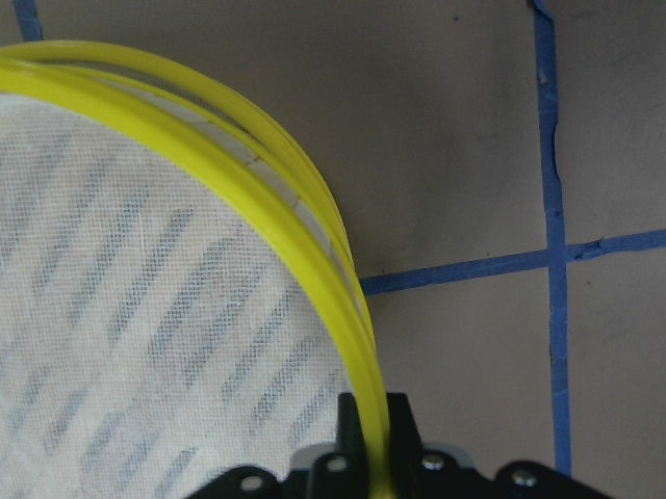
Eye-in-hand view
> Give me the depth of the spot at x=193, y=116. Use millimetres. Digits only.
122
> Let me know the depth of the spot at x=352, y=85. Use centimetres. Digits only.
23.7
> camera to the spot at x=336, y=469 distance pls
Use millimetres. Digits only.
111
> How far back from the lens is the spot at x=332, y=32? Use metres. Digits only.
0.231
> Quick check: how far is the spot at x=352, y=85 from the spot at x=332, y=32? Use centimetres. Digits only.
2.6
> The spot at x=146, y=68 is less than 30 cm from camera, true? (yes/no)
yes
